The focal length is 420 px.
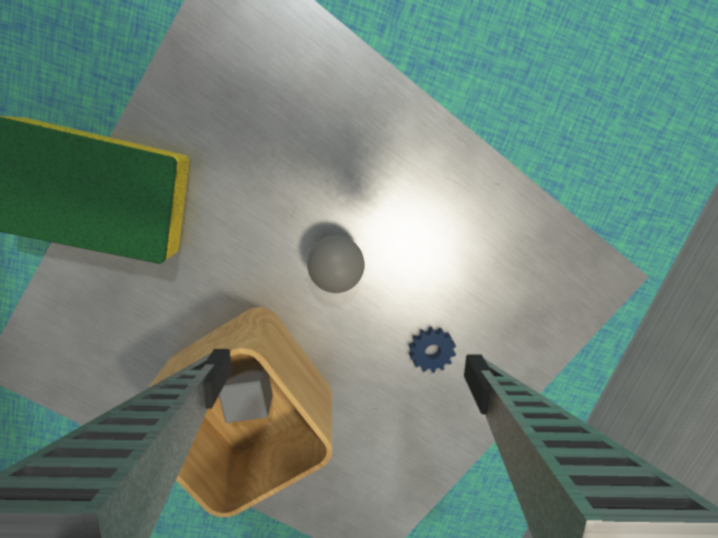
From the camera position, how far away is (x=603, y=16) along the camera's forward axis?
0.901 ft

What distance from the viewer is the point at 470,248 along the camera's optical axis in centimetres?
31.5

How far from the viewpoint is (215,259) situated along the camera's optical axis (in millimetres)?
306

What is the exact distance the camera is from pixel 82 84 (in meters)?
0.268

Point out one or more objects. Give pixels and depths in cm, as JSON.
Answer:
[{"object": "block", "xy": [246, 393], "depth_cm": 30.1}, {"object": "gear", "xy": [438, 356], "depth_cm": 33.3}, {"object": "sponge", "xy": [90, 190], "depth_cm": 25.7}, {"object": "bin", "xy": [258, 446], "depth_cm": 34.6}, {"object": "ball", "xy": [335, 264], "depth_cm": 27.2}]

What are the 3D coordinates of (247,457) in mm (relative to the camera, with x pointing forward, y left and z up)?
(341, 90, -152)

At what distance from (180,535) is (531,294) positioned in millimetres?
371

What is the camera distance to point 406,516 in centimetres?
38.9

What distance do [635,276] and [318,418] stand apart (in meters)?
0.265

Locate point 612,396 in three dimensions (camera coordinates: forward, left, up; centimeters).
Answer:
(67.1, -40.3, -20.2)

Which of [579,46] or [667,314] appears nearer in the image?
[579,46]

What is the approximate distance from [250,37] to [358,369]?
0.247m

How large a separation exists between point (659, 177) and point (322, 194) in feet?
0.807

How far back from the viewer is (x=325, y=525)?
386 mm

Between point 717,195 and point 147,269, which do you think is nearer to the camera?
point 147,269

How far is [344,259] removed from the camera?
27.3cm

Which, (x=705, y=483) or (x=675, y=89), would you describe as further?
(x=705, y=483)

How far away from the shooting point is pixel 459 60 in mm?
277
